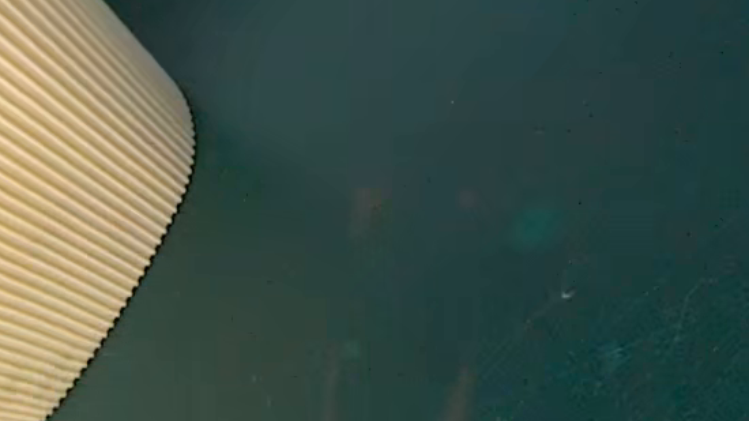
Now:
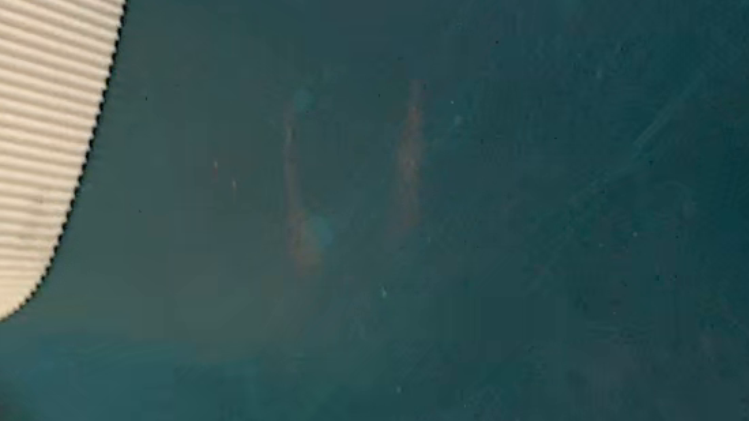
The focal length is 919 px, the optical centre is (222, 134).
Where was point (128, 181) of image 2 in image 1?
[155, 362]
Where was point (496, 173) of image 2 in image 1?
out of view
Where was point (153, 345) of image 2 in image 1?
out of view
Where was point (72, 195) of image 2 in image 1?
[92, 355]
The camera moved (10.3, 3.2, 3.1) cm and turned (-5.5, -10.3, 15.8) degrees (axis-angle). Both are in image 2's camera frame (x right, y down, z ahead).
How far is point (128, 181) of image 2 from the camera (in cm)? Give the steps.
Same point in image 1: (155, 362)
Lens distortion: small, but non-square pixels can throw off triangulation
Depth ≈ 37.9 cm
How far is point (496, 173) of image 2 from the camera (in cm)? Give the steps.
Same point in image 1: out of view, so can't triangulate
Depth ≈ 27.2 cm
